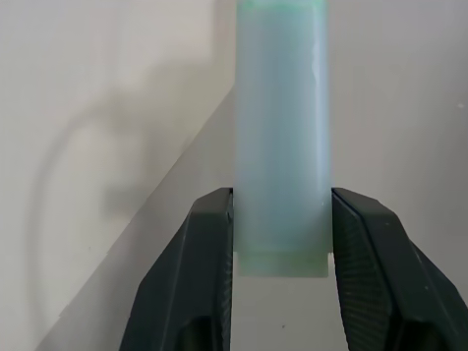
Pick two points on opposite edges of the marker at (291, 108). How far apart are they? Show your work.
Actual span ≈ 2.3 cm
Endpoints: (236, 108), (328, 108)
Span in the image = 328 − 236 = 92 px
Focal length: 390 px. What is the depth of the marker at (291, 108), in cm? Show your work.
Distance = focal length × actual span / span in the image = 390 × 2.3 / 92 = 9.7 cm
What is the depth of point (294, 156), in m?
0.093
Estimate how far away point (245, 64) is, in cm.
9.9
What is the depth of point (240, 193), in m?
0.094
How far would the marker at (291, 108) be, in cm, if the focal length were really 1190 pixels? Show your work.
Distance = focal length × actual span / span in the image = 1190 × 2.3 / 92 = 29.8 cm
